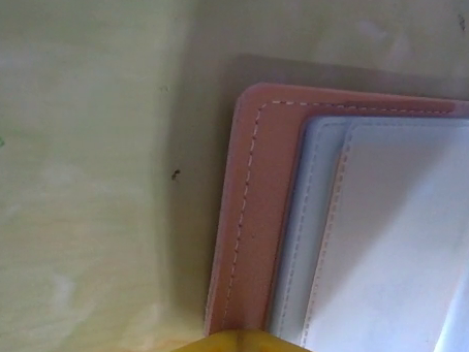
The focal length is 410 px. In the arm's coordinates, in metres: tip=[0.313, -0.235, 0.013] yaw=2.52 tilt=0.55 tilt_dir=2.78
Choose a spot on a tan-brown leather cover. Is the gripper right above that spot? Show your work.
Tan-brown leather cover: pixel (271, 117)
Going straight down, the gripper lands at: (237, 323)
Offset right in the picture ≈ 0.002 m
Offset up in the picture ≈ 0.051 m
Picture right, in the arm's axes = (cos(yaw), sin(yaw)) = (cos(2.52), sin(2.52)) = (-0.813, 0.582)
Picture up, in the arm's axes = (-sin(yaw), cos(yaw)) = (-0.582, -0.813)
Move = offset right · picture right + offset up · picture up = 0.002 · (-0.813, 0.582) + 0.051 · (-0.582, -0.813) = (-0.031, -0.040) m
Target = tip + move = (0.313, -0.235) + (-0.031, -0.040) = (0.282, -0.275) m
Length of the move = √((-0.031)² + (-0.040)²) = 0.051 m
Lined up (within 0.02 m)? 0.051 ≥ 0.02, so no
